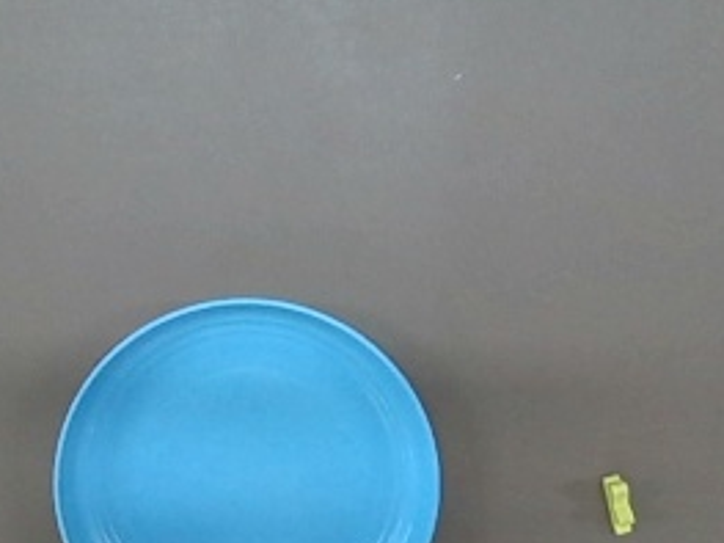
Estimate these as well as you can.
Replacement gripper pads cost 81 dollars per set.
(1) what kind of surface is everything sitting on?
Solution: a plain grey surface
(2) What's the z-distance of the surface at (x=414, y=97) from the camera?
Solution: about 55.5 centimetres
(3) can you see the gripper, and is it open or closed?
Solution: no gripper visible, can't tell
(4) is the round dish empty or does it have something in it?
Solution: The part of the dish in view is empty.
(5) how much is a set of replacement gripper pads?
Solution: A set of replacement gripper pads costs 81 dollars.
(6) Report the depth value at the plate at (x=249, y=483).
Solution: about 56.1 centimetres
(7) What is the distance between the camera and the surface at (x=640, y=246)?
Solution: about 57.0 centimetres
